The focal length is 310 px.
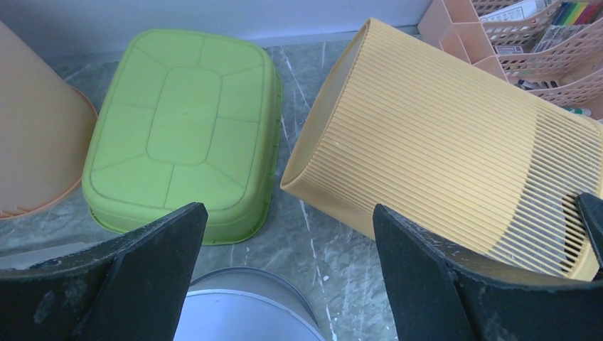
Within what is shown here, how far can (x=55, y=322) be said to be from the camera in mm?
60

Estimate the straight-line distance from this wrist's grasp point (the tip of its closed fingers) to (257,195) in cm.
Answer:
29.8

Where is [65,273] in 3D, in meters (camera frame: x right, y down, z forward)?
(-0.049, 0.021, 0.064)

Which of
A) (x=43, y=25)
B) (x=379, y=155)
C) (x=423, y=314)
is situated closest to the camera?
(x=423, y=314)

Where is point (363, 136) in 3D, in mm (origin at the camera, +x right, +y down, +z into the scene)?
(56, -33, 275)

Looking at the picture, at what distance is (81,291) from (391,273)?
9.9 centimetres

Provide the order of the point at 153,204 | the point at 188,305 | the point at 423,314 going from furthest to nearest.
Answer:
the point at 153,204
the point at 188,305
the point at 423,314

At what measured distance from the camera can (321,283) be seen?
0.474m

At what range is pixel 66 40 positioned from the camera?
1.730 feet

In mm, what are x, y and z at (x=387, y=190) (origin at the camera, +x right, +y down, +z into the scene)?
(76, 15, 268)

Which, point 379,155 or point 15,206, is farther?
point 15,206

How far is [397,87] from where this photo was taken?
292 millimetres

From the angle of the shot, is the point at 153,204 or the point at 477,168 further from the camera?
the point at 153,204

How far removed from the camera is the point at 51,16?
1.587 ft

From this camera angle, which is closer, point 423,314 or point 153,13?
point 423,314

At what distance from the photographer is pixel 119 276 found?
7.9cm

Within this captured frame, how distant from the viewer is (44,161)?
0.404 m

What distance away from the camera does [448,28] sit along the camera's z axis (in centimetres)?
59.5

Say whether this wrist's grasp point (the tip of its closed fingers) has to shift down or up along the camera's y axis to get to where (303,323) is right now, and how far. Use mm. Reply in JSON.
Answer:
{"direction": "down", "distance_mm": 85}

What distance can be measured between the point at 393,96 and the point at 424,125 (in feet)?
0.129

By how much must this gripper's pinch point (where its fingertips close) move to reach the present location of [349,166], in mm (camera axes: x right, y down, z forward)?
(49, -23, 122)

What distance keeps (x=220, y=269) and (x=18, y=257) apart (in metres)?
0.283

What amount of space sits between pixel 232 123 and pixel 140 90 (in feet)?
0.485

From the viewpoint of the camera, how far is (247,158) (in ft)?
1.448

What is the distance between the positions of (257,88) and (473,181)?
1.106 feet

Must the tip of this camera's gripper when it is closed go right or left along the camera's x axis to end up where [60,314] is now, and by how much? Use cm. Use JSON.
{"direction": "left", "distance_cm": 4.2}

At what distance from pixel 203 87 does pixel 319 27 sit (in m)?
0.297
